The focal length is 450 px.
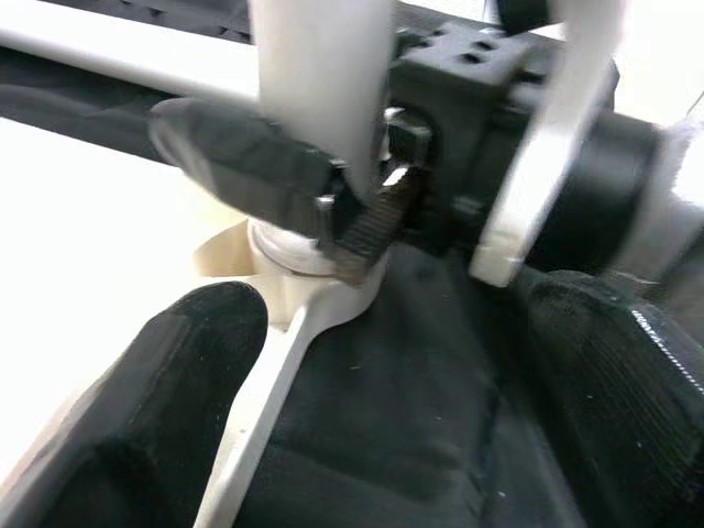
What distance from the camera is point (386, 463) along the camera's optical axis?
149mm

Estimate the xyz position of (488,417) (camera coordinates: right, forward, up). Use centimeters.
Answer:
(4.8, 16.3, -5.6)

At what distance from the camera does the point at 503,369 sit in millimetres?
176

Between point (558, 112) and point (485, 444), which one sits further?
point (485, 444)

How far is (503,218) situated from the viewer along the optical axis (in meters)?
0.099

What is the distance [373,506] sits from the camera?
0.465 ft

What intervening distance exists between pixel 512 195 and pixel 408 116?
0.104 ft

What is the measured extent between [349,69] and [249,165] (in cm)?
3.3

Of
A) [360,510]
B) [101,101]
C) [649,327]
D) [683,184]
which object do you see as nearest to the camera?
[649,327]

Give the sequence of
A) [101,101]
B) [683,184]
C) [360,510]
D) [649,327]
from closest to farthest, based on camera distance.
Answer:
[649,327] < [683,184] < [360,510] < [101,101]

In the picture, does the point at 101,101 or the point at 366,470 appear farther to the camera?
the point at 101,101

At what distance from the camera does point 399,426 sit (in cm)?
15.8

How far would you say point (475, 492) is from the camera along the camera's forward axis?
146 mm

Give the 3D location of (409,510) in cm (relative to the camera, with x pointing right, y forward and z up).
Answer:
(1.7, 14.1, -7.9)

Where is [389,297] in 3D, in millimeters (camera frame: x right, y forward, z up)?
(15, 196, -15)

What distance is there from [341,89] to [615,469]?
9.5cm

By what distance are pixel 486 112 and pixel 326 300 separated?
92 mm

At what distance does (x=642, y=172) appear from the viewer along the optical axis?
0.099 meters

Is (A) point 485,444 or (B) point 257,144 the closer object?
(B) point 257,144

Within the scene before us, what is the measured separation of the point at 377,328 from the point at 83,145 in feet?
0.586

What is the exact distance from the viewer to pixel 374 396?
6.52 inches

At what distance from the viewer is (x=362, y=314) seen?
0.189m

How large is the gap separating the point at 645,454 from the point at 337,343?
0.127m
